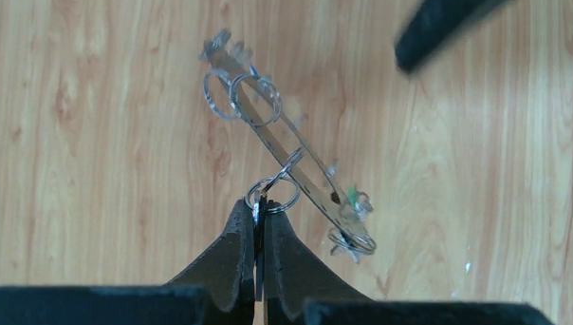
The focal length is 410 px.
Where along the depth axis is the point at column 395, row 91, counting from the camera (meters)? 0.357 meters.
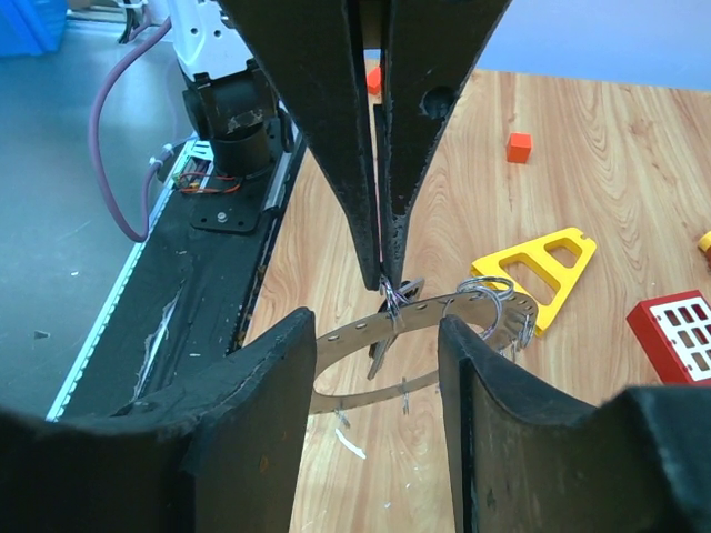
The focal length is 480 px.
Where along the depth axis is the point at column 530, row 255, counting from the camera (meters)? 0.473 meters.
